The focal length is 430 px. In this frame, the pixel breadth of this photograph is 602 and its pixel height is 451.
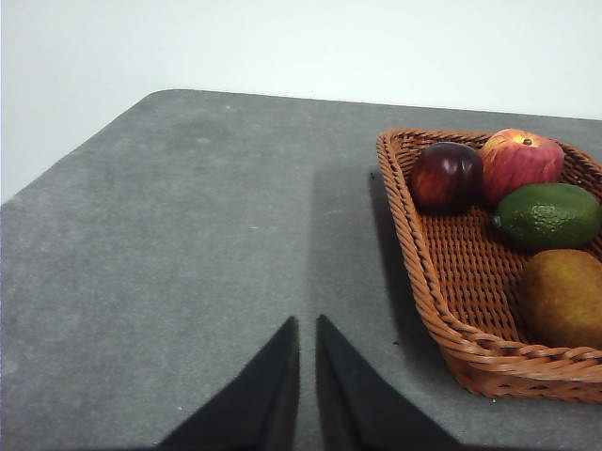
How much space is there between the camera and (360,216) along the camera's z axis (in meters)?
0.402

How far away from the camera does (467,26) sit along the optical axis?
0.645 m

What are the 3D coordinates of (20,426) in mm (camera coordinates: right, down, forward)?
(-143, 100, 212)

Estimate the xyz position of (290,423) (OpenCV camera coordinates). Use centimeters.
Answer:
(-0.4, 4.7, 10.2)

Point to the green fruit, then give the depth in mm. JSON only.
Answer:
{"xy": [547, 214], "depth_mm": 321}

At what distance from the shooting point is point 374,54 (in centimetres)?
67.1

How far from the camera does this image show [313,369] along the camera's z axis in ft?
0.822

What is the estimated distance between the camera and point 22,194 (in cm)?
40.0

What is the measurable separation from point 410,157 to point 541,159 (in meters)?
0.116

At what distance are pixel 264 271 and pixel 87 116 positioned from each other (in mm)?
563

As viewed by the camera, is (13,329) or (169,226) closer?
(13,329)

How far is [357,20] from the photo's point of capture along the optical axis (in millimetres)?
644

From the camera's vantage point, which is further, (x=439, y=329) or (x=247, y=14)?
(x=247, y=14)

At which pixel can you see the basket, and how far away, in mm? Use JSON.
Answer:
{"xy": [443, 309], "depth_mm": 212}

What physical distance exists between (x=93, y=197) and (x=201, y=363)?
230mm

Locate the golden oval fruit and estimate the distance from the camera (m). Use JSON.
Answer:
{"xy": [562, 298], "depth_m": 0.246}

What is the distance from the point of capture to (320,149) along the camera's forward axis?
0.532m

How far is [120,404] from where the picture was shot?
22.6cm

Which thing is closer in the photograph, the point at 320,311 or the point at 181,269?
the point at 320,311

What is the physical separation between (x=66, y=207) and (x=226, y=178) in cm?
15.1
